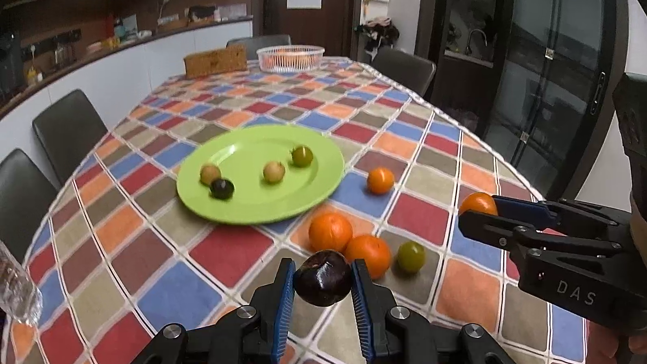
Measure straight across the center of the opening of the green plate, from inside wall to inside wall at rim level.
About 0.196 m
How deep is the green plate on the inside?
About 0.016 m
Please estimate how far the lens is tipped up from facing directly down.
About 53°
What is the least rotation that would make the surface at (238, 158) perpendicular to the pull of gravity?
About 2°
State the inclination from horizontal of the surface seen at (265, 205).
About 19°
